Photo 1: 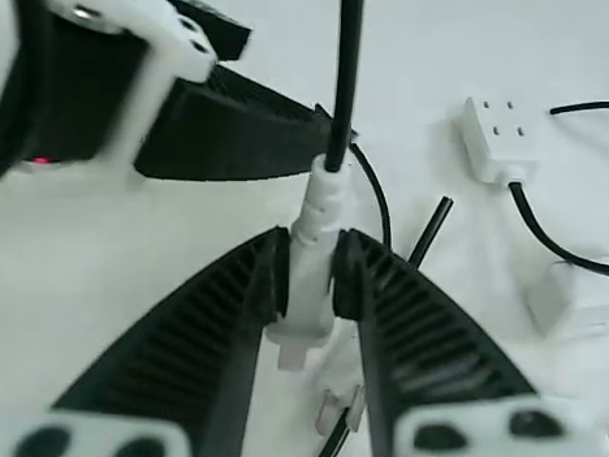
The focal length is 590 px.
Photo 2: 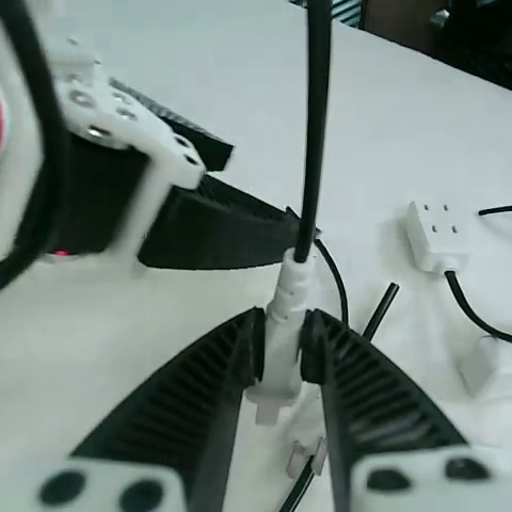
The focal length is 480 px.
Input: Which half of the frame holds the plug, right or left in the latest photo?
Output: Right.
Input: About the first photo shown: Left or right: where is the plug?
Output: Right.
